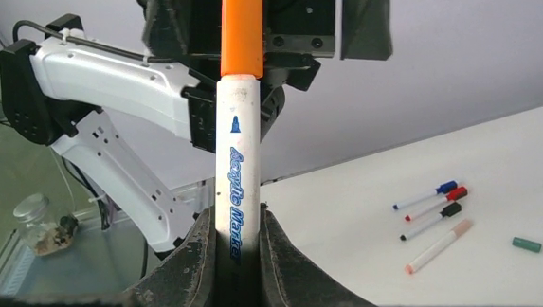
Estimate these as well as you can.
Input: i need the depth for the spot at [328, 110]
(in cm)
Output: 81.7 cm
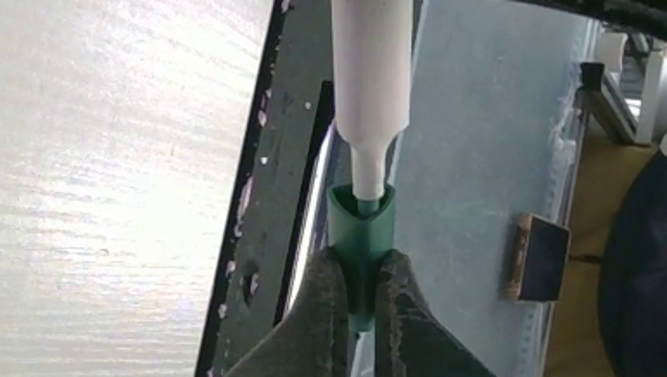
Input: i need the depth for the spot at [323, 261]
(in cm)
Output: 13.7 cm
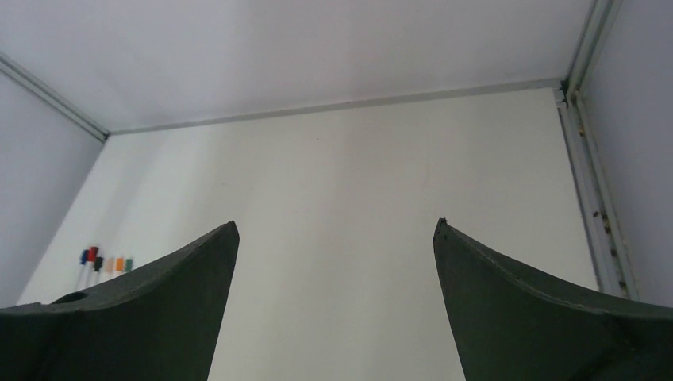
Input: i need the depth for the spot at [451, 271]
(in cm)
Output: 12.6 cm
